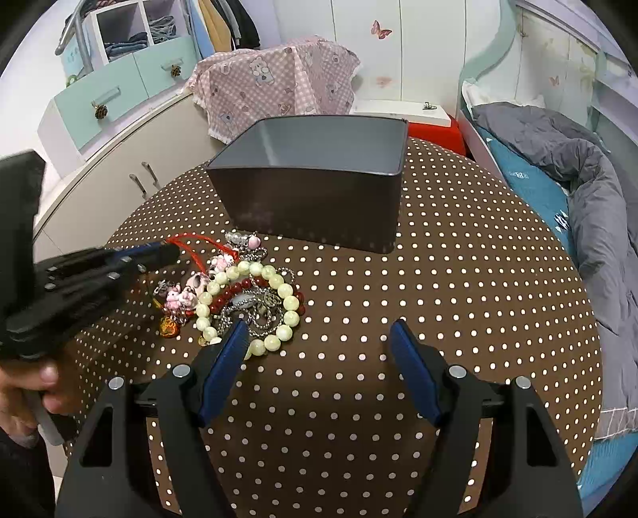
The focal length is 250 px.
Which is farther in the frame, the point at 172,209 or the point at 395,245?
the point at 172,209

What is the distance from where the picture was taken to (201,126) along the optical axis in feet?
2.84

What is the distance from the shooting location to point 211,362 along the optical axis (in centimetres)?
7.8

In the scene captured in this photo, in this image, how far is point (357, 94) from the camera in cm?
130.7

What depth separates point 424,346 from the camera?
0.283ft

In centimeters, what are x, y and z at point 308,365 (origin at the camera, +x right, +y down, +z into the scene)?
(-0.6, 6.1, 13.4)

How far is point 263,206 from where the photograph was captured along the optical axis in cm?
17.8

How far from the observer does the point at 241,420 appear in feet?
0.38

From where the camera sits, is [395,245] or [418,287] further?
[395,245]

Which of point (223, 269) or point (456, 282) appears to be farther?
point (223, 269)

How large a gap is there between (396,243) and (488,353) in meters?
0.10

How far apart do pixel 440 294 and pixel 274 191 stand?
131 mm

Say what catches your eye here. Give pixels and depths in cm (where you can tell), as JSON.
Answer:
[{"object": "cream bead bracelet", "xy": [279, 286]}, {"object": "dark grey box", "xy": [315, 207], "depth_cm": 16.2}, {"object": "red cord bracelet", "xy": [191, 246]}, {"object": "grey duvet", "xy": [578, 191]}]

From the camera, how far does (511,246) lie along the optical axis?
16.1 cm

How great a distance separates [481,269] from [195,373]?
0.18m

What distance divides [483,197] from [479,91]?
1.41 metres

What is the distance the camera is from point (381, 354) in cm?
13.2

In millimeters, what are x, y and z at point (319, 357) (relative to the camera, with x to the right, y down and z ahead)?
(1, 57, 137)
